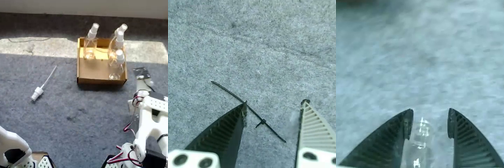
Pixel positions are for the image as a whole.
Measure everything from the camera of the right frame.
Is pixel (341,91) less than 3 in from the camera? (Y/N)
N
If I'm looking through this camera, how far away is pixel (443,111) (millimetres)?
143 mm
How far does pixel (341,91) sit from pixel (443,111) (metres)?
0.078 m
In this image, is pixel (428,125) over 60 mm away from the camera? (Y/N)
Y
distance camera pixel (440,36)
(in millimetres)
128 mm
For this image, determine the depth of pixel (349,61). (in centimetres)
13.2 cm
